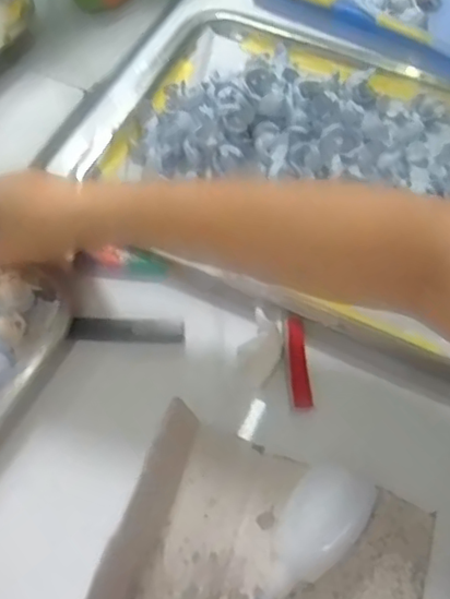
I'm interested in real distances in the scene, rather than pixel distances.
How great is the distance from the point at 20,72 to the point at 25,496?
0.37 m

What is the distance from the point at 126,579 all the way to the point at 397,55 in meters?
0.48

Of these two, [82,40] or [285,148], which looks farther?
[82,40]

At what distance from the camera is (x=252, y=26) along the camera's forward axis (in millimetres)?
595

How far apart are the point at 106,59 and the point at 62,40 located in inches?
1.99

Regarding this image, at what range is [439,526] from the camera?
41.5cm

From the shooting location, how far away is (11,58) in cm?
60.4

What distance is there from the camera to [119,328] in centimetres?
46.5

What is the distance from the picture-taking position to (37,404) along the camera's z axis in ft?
1.47

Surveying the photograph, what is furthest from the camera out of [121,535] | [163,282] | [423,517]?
[163,282]

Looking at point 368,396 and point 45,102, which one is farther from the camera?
point 45,102

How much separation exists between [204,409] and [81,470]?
92 millimetres

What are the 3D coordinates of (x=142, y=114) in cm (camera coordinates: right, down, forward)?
(-6.9, -15.6, 54.9)

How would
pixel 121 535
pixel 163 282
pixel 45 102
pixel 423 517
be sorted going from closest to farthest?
pixel 121 535 → pixel 423 517 → pixel 163 282 → pixel 45 102

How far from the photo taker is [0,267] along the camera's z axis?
1.521 ft

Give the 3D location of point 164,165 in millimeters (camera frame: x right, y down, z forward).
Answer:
(-49, -108, 528)

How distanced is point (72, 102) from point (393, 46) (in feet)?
0.97

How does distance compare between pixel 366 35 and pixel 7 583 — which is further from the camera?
pixel 366 35

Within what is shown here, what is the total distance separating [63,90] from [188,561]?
40.8 centimetres

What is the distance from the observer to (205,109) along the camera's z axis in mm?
524

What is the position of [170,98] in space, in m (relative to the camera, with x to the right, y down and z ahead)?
(-0.045, -0.169, 0.547)

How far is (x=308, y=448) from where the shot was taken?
0.44 metres

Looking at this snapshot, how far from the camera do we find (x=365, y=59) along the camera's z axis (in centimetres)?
58.0
